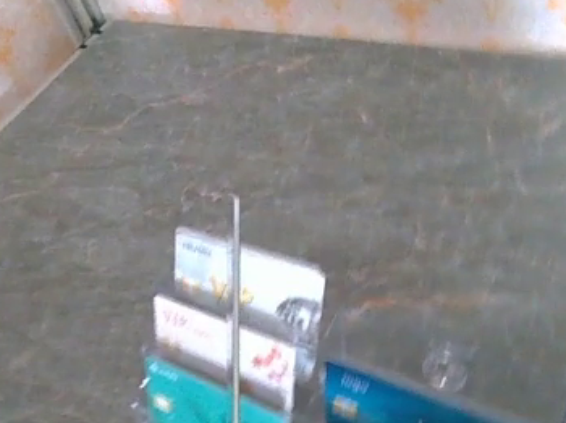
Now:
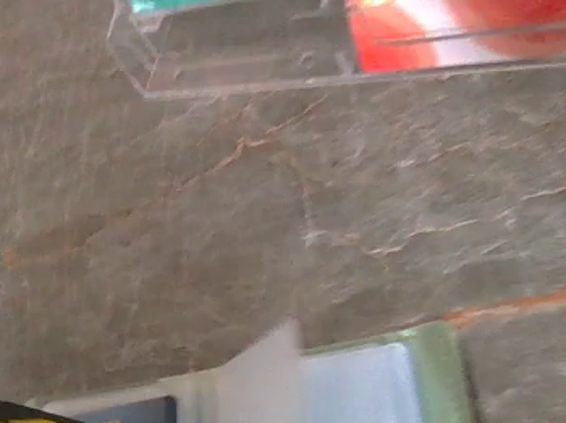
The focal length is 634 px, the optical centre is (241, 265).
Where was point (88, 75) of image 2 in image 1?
out of view
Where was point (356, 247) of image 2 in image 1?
out of view
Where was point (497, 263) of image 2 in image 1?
out of view
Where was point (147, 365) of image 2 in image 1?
out of view
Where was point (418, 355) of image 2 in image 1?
out of view
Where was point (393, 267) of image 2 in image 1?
out of view
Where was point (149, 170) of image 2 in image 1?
out of view
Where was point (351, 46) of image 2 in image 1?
out of view
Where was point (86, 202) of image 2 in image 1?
out of view
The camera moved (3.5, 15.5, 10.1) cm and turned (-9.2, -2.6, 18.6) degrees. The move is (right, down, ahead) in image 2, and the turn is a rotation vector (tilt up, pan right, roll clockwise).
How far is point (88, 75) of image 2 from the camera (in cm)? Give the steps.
Match in image 1: out of view, so can't triangulate
Depth ≈ 31.3 cm
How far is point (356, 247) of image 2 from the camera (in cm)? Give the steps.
Match in image 1: out of view, so can't triangulate
Depth ≈ 20.6 cm
